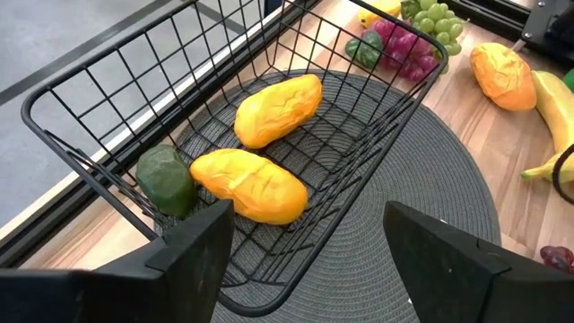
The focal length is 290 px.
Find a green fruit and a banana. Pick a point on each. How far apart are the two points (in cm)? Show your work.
Green fruit: at (164, 178), depth ≈ 26.8 cm
Banana: at (554, 95), depth ≈ 38.3 cm
Difference in the image plane ≈ 48.0 cm
Depth difference = 38.3 - 26.8 = 11.5 cm
Total distance = sqrt(difference in the image plane^2 + depth difference^2) = sqrt(48.0^2 + 11.5^2) = 49.4 cm
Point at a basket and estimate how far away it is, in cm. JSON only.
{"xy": [256, 41], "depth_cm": 40.9}
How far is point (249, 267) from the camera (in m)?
0.28
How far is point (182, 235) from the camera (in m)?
0.07
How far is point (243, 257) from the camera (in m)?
0.28
